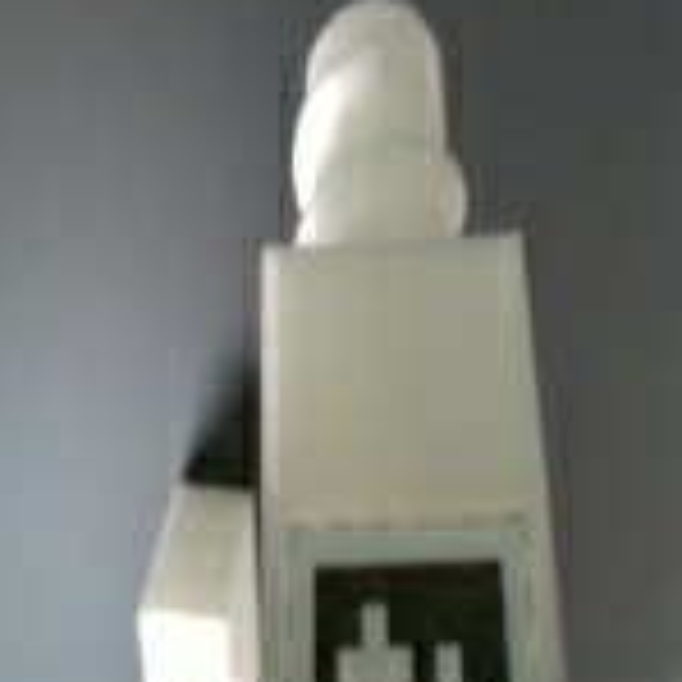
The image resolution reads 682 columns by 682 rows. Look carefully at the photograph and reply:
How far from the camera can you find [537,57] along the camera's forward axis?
0.501ft

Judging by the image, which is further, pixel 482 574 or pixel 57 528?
pixel 57 528

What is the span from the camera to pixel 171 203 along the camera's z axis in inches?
6.78

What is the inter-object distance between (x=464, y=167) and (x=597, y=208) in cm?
3.0

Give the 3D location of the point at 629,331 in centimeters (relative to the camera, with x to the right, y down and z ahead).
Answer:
(6.7, -0.1, 16.8)

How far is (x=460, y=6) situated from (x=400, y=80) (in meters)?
0.064

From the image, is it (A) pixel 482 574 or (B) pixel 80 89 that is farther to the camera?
(B) pixel 80 89

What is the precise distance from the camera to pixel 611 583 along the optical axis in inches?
7.39

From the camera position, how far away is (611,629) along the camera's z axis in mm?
192

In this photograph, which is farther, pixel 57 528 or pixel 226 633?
pixel 57 528

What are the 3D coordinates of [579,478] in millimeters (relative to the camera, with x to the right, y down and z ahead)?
(60, 19, 180)

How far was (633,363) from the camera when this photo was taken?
170mm

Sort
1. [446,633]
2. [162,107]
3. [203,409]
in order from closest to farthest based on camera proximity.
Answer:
[446,633], [162,107], [203,409]

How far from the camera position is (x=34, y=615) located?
0.710ft

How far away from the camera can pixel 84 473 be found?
0.199 meters

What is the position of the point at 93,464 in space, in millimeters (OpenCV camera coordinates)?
(-67, 19, 197)

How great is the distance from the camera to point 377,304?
79 mm

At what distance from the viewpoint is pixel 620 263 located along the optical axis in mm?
163

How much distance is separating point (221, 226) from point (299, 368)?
0.099 meters

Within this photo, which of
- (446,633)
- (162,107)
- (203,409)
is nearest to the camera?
(446,633)

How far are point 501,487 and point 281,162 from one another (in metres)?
0.102

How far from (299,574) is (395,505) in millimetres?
11
